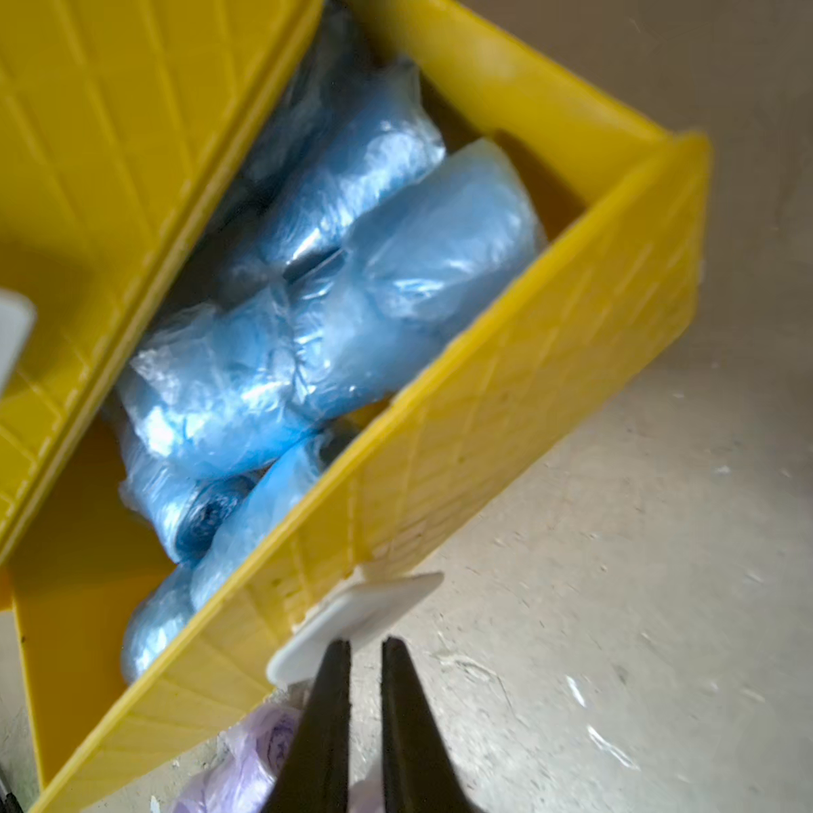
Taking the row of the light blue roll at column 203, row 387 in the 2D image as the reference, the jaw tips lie below it.
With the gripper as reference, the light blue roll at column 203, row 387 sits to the left.
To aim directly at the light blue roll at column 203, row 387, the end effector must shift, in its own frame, up.
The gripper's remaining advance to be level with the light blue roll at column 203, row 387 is 4 cm.
